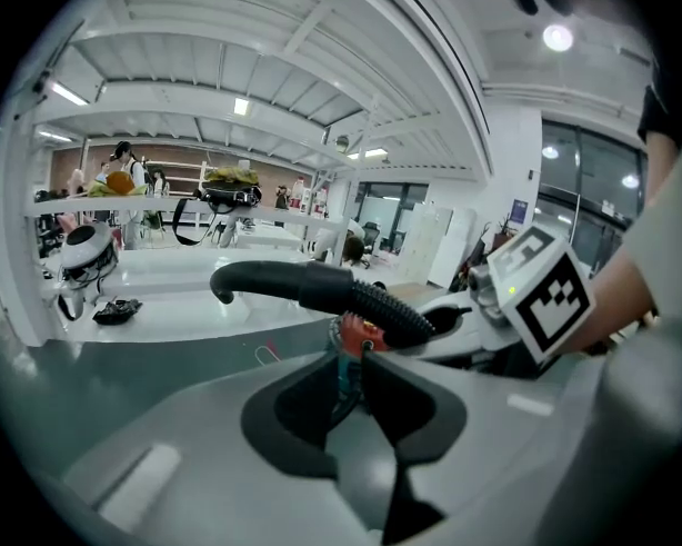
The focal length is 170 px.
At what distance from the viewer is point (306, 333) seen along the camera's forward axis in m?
1.10

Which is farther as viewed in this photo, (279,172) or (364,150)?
(279,172)

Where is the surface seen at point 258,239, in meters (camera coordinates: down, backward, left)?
(-0.297, -1.406, 0.744)

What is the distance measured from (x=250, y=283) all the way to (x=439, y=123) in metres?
2.89

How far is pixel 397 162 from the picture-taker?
3.89 meters

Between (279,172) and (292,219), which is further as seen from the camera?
(279,172)

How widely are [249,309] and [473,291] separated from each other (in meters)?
1.52

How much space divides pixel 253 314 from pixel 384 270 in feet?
11.02

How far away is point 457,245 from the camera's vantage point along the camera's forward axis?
112.66 inches

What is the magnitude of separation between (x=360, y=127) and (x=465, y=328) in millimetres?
3754

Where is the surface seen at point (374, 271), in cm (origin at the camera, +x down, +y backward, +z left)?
(-2.4, -387.1, -79.6)

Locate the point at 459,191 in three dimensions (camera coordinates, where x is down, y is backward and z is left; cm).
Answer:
(-182.5, -303.7, -265.0)

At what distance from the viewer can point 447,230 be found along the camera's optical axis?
307.2 cm

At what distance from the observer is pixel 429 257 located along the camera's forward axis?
332.8 centimetres

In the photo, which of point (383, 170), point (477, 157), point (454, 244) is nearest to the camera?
point (477, 157)

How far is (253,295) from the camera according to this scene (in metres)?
1.54

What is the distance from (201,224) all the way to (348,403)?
5.98 m

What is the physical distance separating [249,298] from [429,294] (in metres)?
2.61

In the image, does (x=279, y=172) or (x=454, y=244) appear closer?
(x=454, y=244)

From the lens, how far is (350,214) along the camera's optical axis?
108.6cm

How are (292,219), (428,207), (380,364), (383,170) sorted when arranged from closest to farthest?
1. (380,364)
2. (292,219)
3. (428,207)
4. (383,170)

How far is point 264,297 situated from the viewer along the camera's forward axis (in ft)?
5.13

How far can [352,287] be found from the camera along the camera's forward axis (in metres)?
0.15
